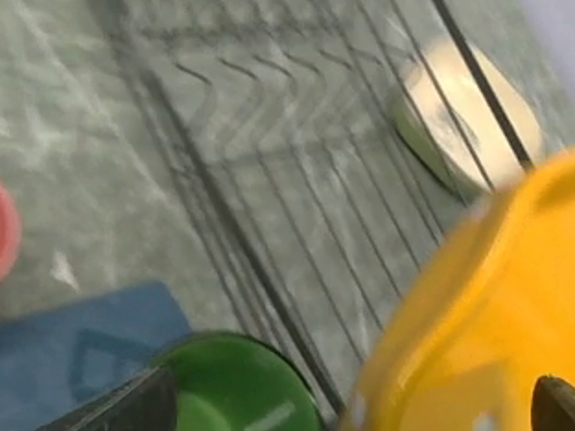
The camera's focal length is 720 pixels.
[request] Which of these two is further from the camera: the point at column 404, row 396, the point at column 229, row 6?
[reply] It would be the point at column 229, row 6.
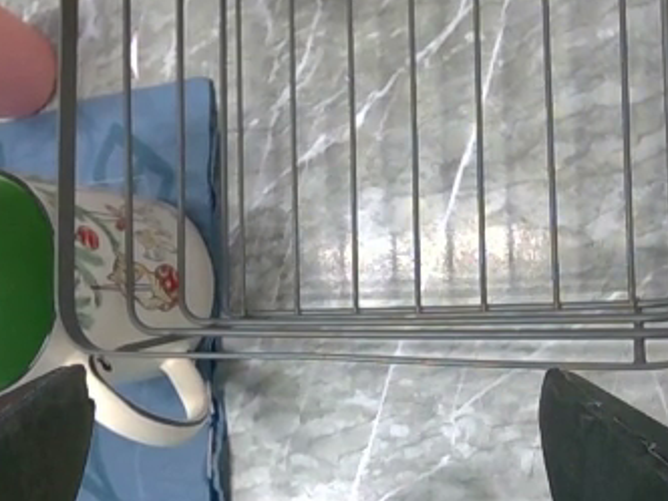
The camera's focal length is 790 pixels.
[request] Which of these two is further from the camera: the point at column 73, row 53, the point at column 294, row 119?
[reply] It would be the point at column 294, row 119.
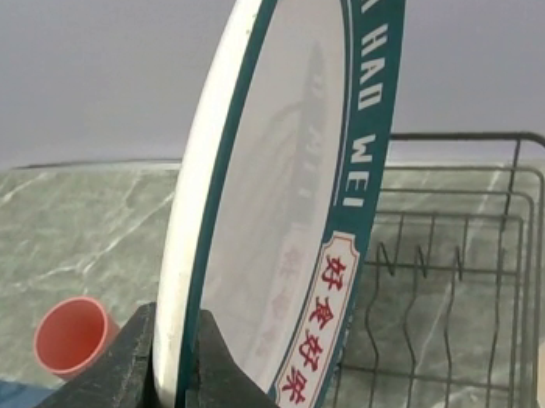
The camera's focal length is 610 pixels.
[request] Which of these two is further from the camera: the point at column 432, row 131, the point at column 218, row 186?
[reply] It would be the point at column 432, row 131.
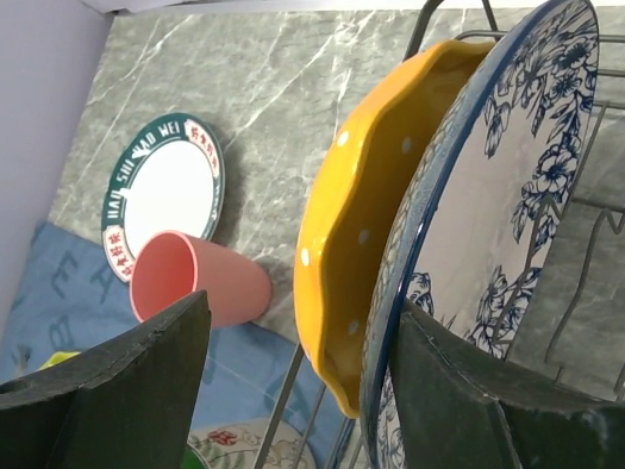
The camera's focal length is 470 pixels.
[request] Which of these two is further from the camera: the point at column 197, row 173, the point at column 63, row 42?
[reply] It would be the point at column 63, row 42.
